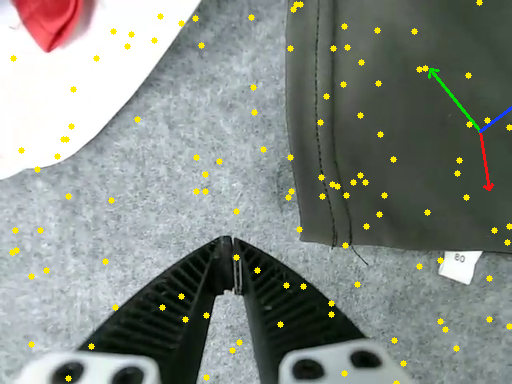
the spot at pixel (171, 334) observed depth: 8.3 cm
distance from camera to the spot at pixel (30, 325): 17.5 cm
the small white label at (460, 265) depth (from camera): 16.4 cm
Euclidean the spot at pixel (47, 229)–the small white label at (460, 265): 18.6 cm
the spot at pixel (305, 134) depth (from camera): 14.9 cm
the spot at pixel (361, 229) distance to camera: 15.8 cm
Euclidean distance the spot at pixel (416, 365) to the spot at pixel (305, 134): 12.6 cm
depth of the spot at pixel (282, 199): 15.9 cm
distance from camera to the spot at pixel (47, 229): 16.4 cm
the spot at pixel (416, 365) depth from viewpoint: 17.7 cm
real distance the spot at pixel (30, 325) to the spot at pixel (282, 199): 13.5 cm
